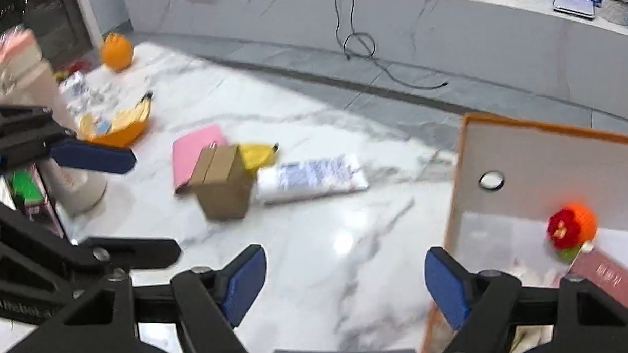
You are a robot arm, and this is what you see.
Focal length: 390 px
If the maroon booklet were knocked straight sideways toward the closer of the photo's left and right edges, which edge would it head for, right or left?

right

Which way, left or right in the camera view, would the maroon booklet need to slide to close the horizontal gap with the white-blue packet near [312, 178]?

left

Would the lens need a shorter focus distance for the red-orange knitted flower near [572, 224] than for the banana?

yes

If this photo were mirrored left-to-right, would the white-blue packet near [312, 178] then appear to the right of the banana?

no

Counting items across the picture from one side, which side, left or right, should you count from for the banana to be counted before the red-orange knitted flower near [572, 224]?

left

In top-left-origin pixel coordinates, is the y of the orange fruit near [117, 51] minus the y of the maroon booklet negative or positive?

negative

